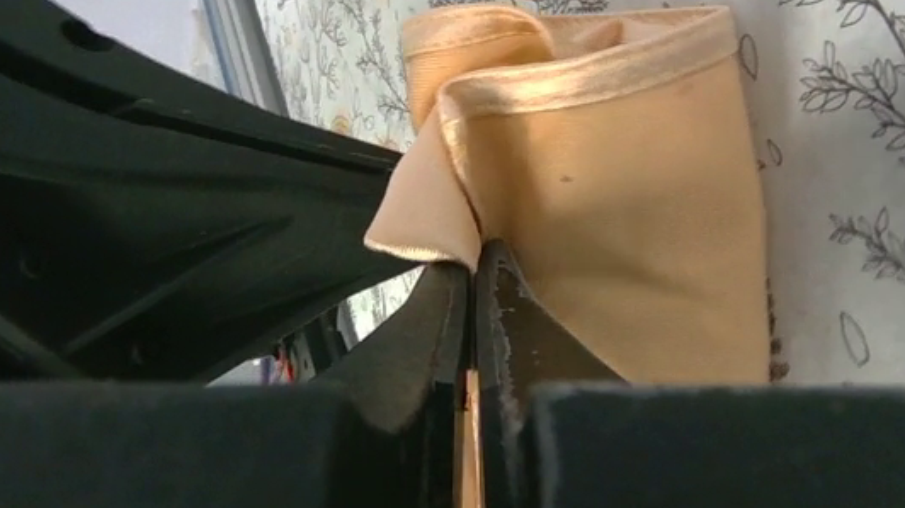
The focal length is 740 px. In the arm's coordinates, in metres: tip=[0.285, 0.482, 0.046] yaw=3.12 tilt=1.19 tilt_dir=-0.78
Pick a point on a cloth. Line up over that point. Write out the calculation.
Cloth: pixel (618, 203)
Where the gripper would land: (627, 223)
Gap right in the picture ≈ 0.029 m
Gap up in the picture ≈ 0.014 m
Picture right, in the arm's axes = (cos(yaw), sin(yaw)) = (cos(3.12), sin(3.12)) = (-1.000, 0.022)
Picture up, in the arm's axes = (-sin(yaw), cos(yaw)) = (-0.022, -1.000)
Move = gap right × picture right + gap up × picture up = 0.029 × (-1.000, 0.022) + 0.014 × (-0.022, -1.000) = (-0.029, -0.013) m
Goal = tip + move = (0.285, 0.482) + (-0.029, -0.013) = (0.256, 0.469) m
Length of the move = √((-0.029)² + (-0.013)²) = 0.032 m
Already lined up (within 0.02 m)? 0.032 ≥ 0.02, so no
